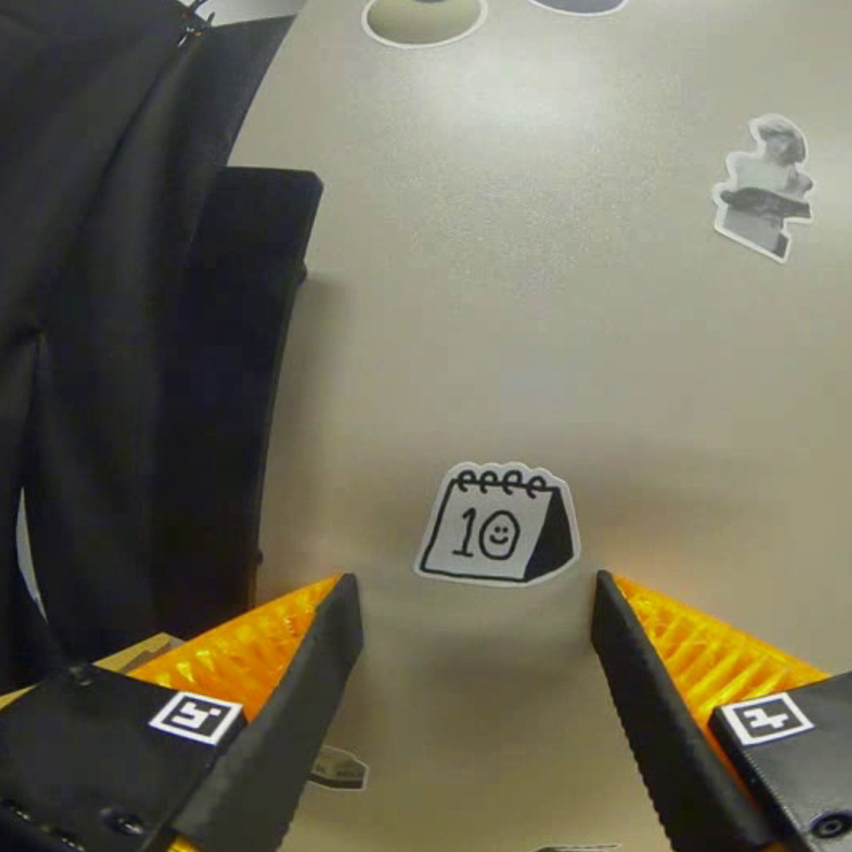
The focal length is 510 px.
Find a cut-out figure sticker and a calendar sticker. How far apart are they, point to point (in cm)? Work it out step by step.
Cut-out figure sticker: pixel (765, 187), depth ≈ 15.2 cm
Calendar sticker: pixel (496, 525), depth ≈ 14.5 cm
Difference across the image ≈ 15.9 cm
Depth difference = 15.2 - 14.5 = 0.7 cm
Straight-line distance = √(difference across the image² + depth difference²) = √(15.9² + 0.7²) = 15.9 cm
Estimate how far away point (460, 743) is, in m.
0.136
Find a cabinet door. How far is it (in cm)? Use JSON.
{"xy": [636, 328], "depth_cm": 14.9}
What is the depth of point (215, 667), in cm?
8.4
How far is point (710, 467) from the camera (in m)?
0.144
